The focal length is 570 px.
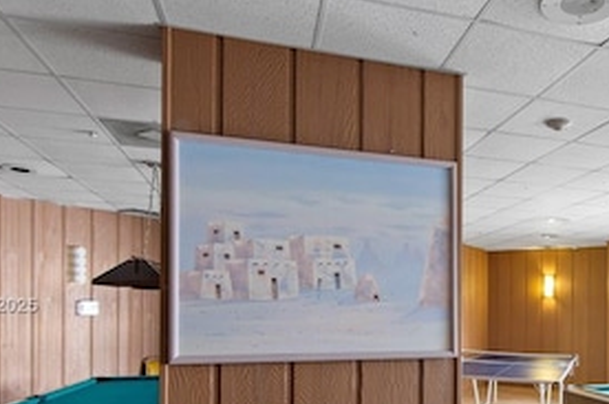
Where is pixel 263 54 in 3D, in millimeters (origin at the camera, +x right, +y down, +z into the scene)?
(-124, -600, 2732)

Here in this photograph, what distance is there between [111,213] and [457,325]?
5.33 metres

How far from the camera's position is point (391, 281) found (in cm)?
258

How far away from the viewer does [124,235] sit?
7.19 metres

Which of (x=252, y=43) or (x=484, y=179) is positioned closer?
(x=252, y=43)

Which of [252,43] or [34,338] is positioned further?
[34,338]

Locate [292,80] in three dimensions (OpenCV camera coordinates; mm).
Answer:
(-10, -502, 2731)

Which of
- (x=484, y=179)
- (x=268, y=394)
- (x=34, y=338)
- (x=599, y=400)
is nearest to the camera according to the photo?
(x=268, y=394)

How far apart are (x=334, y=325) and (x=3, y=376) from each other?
4820 millimetres

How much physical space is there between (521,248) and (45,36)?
26.4ft

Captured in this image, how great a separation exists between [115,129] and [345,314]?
222cm

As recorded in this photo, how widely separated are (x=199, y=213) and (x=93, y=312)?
462cm

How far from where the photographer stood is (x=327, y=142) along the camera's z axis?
268 centimetres

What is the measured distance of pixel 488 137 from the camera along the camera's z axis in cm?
375

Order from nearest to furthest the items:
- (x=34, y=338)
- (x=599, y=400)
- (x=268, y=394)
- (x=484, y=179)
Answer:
(x=268, y=394) → (x=599, y=400) → (x=484, y=179) → (x=34, y=338)

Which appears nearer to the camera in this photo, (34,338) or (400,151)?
(400,151)

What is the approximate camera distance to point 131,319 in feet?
23.5

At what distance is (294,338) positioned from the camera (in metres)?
2.52

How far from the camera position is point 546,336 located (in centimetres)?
887

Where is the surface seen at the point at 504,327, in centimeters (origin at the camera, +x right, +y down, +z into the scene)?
(351, 219, 950)

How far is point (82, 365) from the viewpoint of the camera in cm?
678

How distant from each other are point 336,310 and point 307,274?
7.7 inches

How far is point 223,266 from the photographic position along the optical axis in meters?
2.55
